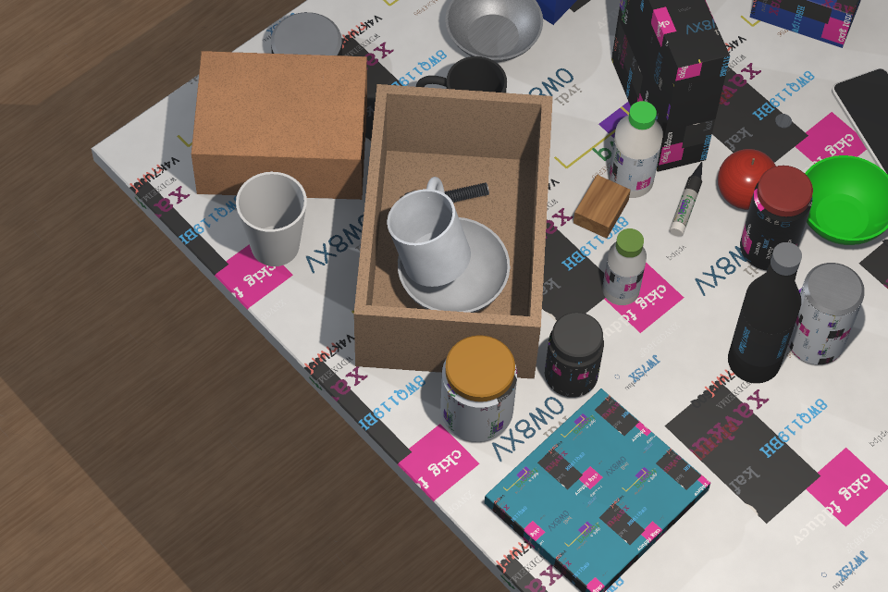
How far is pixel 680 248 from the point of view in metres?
2.494

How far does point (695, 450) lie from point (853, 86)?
0.530 metres

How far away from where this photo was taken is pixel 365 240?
2350mm

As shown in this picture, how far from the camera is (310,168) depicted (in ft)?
8.074

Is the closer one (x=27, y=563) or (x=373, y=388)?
(x=373, y=388)

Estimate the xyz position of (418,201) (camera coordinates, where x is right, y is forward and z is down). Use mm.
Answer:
(-28, 2405, -106)

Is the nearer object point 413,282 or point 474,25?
point 413,282

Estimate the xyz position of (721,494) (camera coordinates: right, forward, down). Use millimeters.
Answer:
(300, 2341, 215)

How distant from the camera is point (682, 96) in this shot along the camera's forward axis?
2415mm

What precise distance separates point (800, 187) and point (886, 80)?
11.91 inches

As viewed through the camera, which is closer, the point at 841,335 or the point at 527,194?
the point at 841,335

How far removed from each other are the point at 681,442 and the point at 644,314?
6.48 inches

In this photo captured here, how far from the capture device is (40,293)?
133.97 inches

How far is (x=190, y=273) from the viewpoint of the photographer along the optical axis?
11.245ft

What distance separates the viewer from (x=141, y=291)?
3.409 m

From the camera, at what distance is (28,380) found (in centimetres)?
332.7

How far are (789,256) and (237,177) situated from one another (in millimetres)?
654
